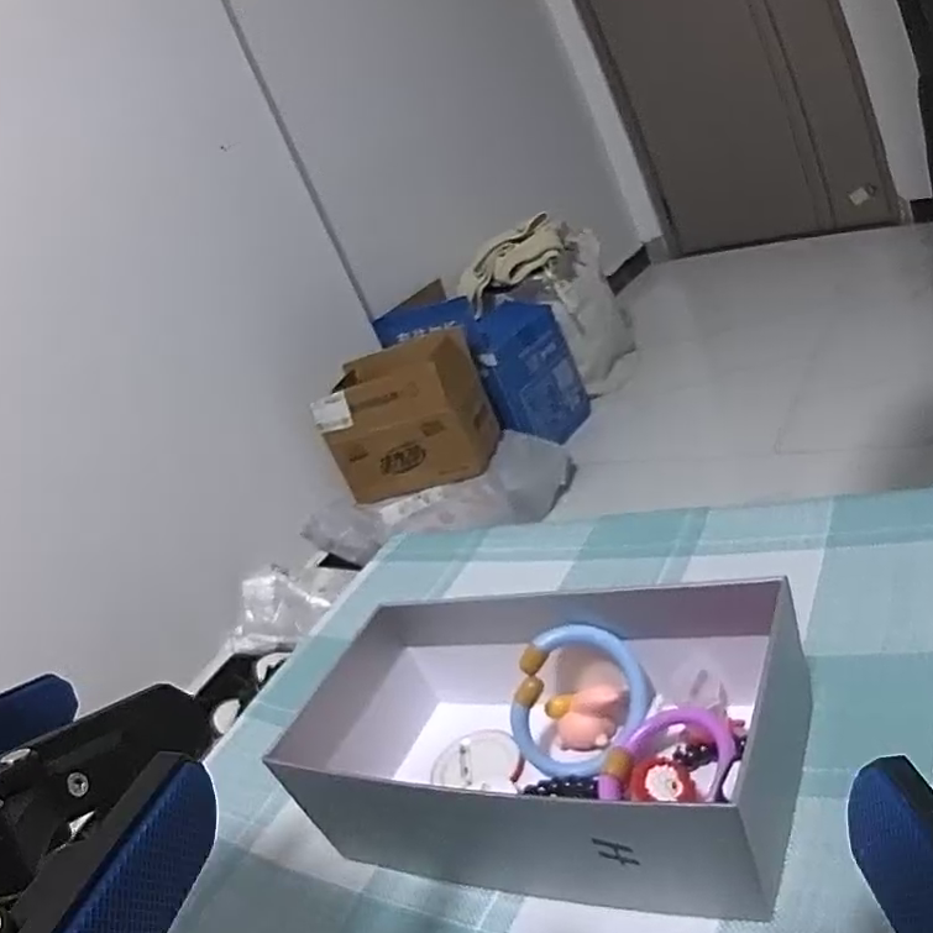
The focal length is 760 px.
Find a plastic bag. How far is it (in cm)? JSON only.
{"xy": [525, 477], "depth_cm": 133.6}
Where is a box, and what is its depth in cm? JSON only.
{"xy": [429, 672], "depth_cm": 35.2}
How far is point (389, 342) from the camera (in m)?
1.505
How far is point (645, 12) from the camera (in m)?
2.042
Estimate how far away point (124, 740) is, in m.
0.141
